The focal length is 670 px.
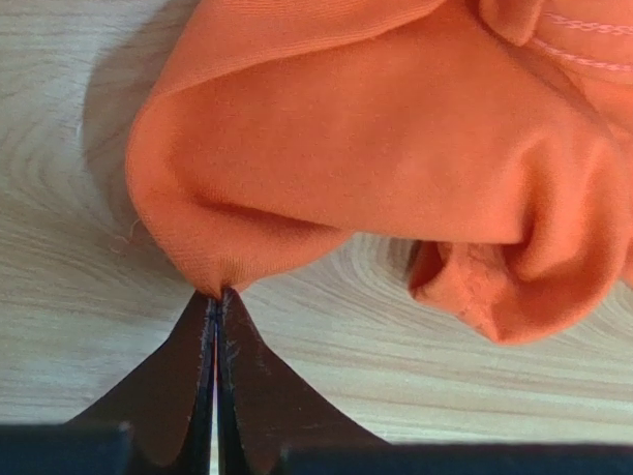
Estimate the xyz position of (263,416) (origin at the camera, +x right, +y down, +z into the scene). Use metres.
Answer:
(-0.007, 0.021, 0.080)

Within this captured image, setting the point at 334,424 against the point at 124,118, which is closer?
the point at 334,424

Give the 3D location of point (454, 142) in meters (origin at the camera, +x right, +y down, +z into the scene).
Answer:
(0.029, -0.021, 0.151)

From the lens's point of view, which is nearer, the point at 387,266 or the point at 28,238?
the point at 28,238

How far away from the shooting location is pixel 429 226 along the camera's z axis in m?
0.156

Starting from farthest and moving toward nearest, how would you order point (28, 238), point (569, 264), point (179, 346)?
point (569, 264), point (28, 238), point (179, 346)

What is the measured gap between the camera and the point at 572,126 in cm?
15.8

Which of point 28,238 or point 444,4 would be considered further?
point 444,4

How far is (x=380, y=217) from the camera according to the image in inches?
5.97

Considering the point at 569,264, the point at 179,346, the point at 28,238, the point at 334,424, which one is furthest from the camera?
the point at 569,264

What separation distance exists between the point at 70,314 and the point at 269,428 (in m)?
0.081

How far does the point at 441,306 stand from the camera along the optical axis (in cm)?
18.1

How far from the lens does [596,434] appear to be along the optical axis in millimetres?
262

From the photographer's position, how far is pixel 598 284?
0.179 m

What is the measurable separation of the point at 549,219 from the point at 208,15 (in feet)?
0.301

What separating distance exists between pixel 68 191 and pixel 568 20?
0.374ft

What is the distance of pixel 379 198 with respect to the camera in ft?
0.491

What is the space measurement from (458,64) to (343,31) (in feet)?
0.093

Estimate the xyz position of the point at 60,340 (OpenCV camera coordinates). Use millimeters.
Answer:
(-56, 23, 141)

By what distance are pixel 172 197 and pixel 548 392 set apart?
0.520ft

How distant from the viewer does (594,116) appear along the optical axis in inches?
6.48

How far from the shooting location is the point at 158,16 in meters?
0.129

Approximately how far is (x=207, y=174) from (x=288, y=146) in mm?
18
